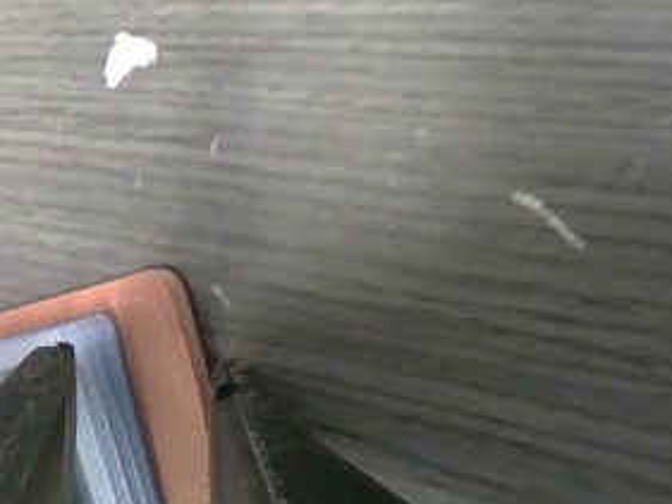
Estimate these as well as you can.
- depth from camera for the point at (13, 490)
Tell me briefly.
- Around 8.9 centimeters.
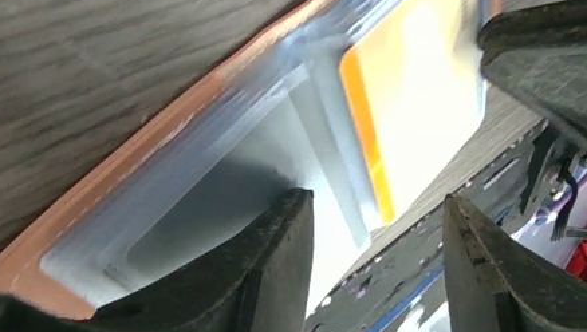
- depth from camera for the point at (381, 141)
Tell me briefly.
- Around 16.9 centimeters.
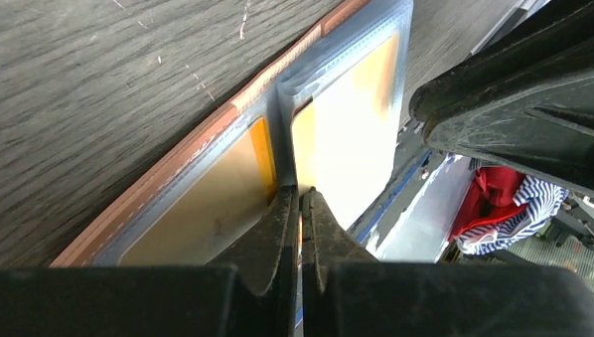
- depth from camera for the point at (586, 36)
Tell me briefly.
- Around 15.2 centimeters.
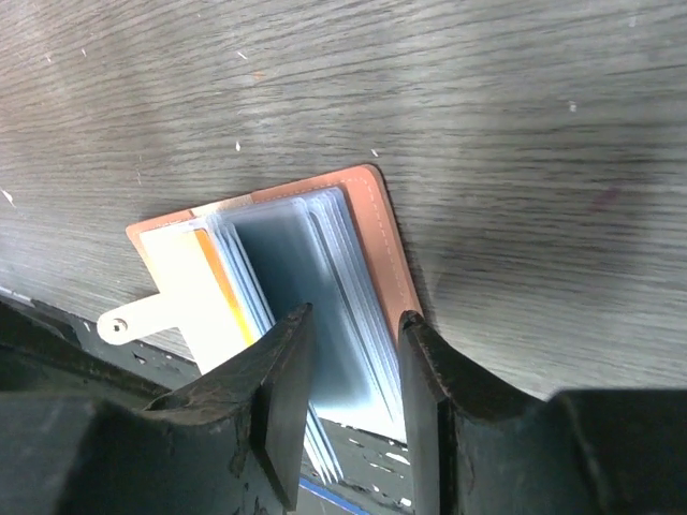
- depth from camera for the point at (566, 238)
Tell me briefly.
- Around 11.5 centimeters.
